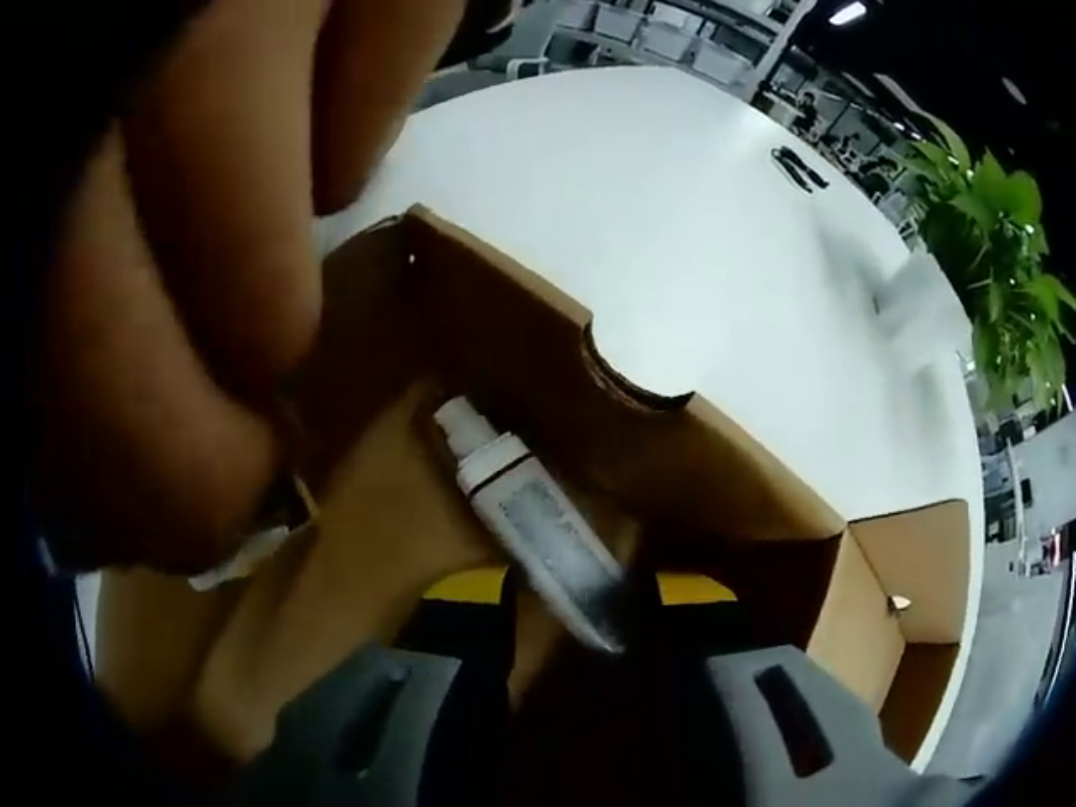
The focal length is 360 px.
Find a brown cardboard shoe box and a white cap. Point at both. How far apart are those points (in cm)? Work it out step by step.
Brown cardboard shoe box: at (434, 315), depth: about 10.9 cm
White cap: at (464, 427), depth: about 12.0 cm
Difference across the image: about 3.8 cm
Depth difference = 12.0 - 10.9 = 1.1 cm
Distance = sqrt(difference across the image^2 + depth difference^2) = sqrt(3.8^2 + 1.1^2) = 4.0 cm
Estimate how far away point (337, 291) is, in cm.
7.7
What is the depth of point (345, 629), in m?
0.10
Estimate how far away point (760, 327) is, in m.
0.23
